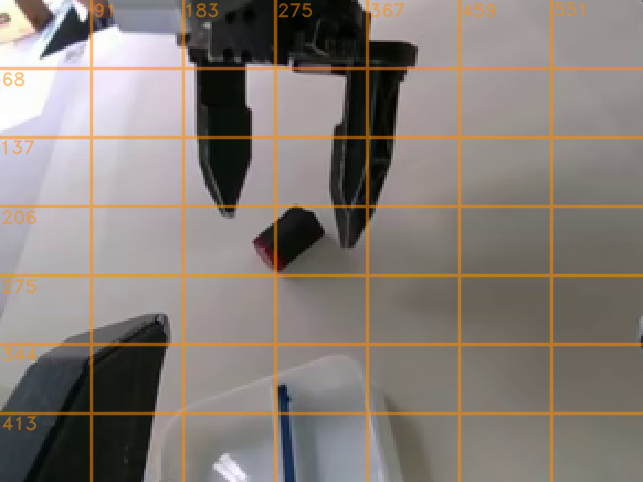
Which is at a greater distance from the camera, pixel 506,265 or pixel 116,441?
pixel 506,265
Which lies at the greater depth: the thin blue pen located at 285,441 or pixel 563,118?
pixel 563,118
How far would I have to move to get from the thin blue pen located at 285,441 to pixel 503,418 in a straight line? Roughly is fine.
8 centimeters
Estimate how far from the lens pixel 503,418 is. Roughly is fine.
24 centimeters
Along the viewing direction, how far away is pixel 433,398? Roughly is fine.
26 centimeters
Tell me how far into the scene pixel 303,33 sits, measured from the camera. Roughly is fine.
26 centimeters
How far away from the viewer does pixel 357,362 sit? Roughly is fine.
28 centimeters
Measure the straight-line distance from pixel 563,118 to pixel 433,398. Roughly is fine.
16 centimeters
